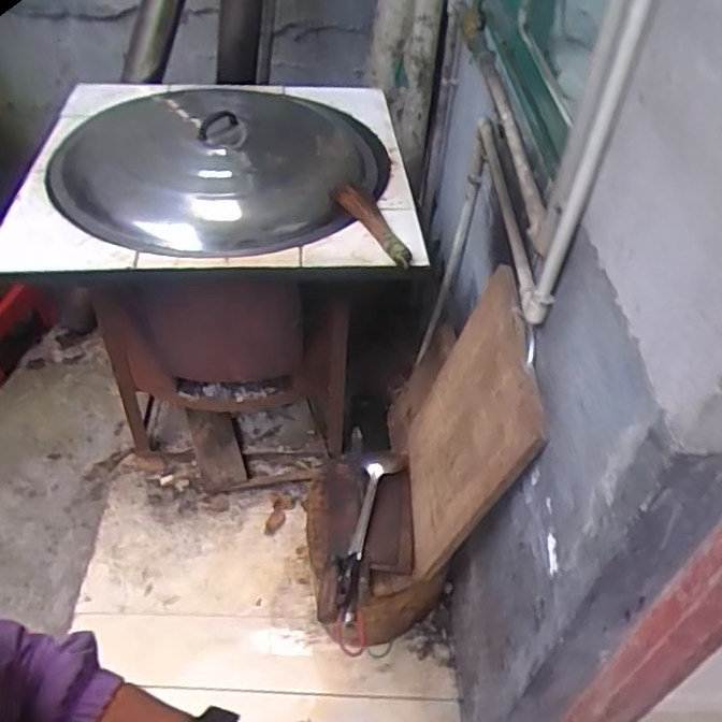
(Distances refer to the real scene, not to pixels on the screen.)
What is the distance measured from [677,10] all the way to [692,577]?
0.518 meters

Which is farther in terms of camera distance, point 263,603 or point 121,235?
point 263,603

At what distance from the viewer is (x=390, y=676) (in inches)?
49.71

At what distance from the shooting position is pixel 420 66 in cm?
152.4

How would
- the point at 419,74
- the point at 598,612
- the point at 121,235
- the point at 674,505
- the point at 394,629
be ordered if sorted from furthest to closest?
the point at 419,74, the point at 394,629, the point at 121,235, the point at 598,612, the point at 674,505

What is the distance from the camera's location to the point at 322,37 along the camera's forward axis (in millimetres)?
1558

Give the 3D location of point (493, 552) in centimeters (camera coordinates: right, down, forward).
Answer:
(21.4, 30.9, 107.5)

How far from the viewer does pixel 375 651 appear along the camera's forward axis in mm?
1278

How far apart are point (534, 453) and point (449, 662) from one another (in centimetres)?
61.6

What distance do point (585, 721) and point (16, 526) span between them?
1.189 m

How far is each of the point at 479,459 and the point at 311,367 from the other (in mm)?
427

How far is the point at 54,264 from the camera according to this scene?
3.512 ft

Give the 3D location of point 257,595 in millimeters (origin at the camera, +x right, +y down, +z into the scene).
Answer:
(-211, 478, 1361)

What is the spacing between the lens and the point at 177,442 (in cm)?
159.6

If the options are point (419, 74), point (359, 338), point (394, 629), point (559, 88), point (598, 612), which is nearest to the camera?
point (598, 612)

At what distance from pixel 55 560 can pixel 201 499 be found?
326mm

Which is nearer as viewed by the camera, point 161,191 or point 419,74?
point 161,191

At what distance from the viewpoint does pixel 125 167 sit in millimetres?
1253

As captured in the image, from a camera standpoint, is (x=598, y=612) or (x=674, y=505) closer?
(x=674, y=505)

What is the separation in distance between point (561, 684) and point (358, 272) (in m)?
0.676

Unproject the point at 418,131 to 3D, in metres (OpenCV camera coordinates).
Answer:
(0.141, -0.563, 1.639)

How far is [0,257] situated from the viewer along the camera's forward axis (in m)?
1.065

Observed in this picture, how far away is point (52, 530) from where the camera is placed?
1472 mm
